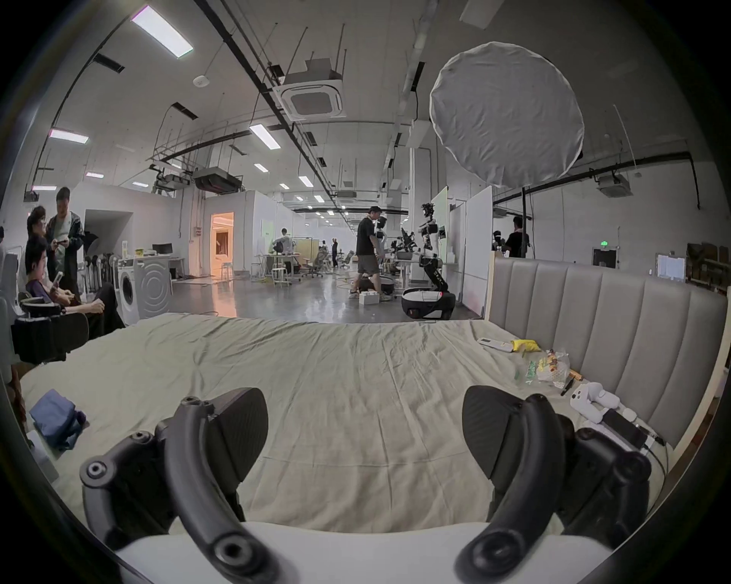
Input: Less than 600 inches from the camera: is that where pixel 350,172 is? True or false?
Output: True.
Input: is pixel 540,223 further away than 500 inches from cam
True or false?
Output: False.
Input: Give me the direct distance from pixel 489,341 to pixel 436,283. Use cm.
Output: My estimate is 211.7 centimeters.
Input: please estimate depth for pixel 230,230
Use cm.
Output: Approximately 632.8 centimeters.
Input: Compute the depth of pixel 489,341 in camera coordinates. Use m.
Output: Close to 0.776 meters.
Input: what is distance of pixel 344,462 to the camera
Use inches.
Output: It's about 11.3 inches away.
